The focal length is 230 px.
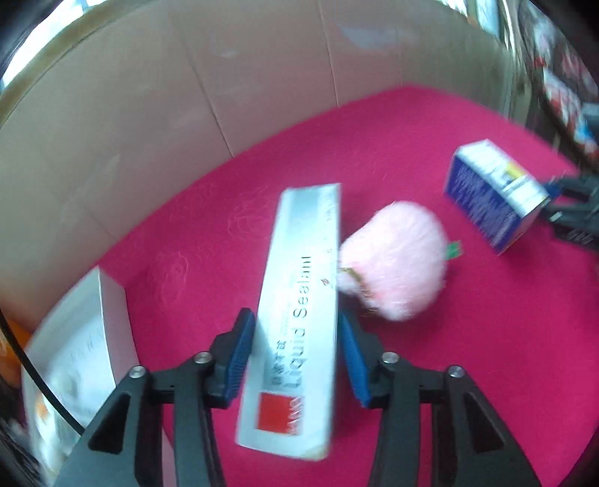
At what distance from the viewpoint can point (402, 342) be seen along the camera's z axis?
12.8 centimetres

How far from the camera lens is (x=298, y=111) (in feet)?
1.06

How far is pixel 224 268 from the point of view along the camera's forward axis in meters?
0.19

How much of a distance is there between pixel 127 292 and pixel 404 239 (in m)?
0.26

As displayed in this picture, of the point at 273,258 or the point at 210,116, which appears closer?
the point at 273,258

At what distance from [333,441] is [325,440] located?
0.138 feet

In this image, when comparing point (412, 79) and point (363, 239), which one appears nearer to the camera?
point (363, 239)

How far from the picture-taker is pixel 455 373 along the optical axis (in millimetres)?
61

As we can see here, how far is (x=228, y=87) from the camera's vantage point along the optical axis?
0.24 m

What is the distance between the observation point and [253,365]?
103mm

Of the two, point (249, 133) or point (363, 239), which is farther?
point (249, 133)

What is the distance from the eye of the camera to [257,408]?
89 millimetres

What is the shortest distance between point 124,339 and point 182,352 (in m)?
0.06

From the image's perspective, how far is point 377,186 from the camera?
0.21 m

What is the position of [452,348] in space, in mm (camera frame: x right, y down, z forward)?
(102, 63, 116)

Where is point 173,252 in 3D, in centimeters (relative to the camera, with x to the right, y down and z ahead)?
(-12.7, 0.1, 21.4)

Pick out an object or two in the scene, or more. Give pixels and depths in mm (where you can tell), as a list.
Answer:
- Liquid Sealant carton (299, 310): 115 mm
- white open box (86, 337)
- pink pompom (392, 259): 109 mm
- red cloth (411, 157): 228 mm

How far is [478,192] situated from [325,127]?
0.23 meters
